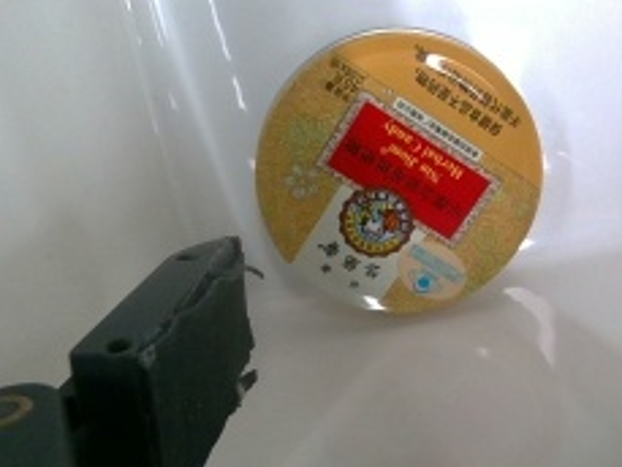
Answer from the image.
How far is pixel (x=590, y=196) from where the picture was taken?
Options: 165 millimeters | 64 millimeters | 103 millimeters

165 millimeters

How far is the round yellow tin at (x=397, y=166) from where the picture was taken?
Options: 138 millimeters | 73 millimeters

138 millimeters

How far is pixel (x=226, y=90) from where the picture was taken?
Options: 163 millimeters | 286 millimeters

163 millimeters

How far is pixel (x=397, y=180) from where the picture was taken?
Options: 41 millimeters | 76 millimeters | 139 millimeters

139 millimeters

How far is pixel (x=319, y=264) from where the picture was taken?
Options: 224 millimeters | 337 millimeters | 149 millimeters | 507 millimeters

149 millimeters

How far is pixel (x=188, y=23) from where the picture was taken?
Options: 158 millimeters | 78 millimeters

158 millimeters

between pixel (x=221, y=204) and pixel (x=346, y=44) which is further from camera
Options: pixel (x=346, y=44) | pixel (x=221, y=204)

pixel (x=221, y=204)

